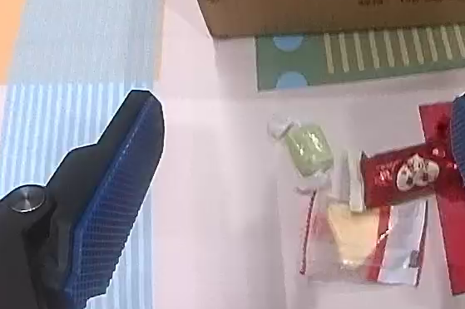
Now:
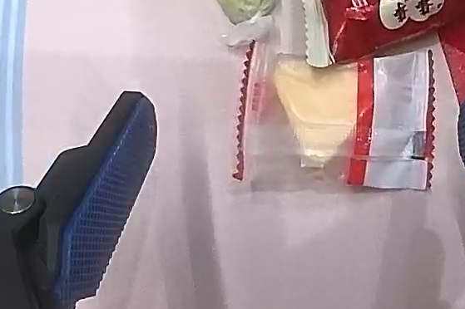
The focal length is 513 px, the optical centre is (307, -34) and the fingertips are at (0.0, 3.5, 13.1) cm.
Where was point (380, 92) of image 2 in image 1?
[393, 227]
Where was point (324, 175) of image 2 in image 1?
[355, 274]
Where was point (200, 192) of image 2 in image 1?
[278, 281]
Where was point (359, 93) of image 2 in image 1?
[380, 227]
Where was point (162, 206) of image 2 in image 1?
[252, 289]
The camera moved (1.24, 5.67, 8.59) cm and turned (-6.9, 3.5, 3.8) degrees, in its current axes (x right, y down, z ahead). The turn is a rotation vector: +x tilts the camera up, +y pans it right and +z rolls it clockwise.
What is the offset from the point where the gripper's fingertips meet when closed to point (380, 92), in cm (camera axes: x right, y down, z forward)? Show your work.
In image 1: (393, 227)
Lens distortion: too large to triangulate
Depth by eye ≈ 14.6 cm
Right of the camera ≈ 2.2 cm
Down from the camera ≈ 3.7 cm
Offset = (right, down, depth) − fingertips = (2.2, 3.7, 14.6) − (0.0, 3.5, 13.1) = (2.2, 0.2, 1.5) cm
Between the fingers? maybe
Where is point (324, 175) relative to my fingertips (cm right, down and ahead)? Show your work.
In image 1: (355, 274)
Lens distortion: too large to triangulate
Depth by eye ≈ 13.6 cm
Right of the camera ≈ 0.5 cm
Down from the camera ≈ 5.9 cm
Offset = (right, down, depth) − fingertips = (0.5, 5.9, 13.6) − (0.0, 3.5, 13.1) = (0.5, 2.4, 0.5) cm
Between the fingers? no
